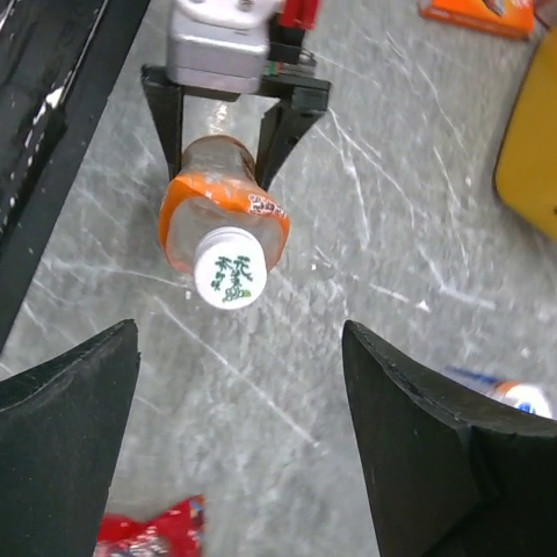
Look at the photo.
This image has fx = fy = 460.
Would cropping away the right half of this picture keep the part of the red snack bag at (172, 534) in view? Yes
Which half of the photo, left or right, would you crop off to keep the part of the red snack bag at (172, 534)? Right
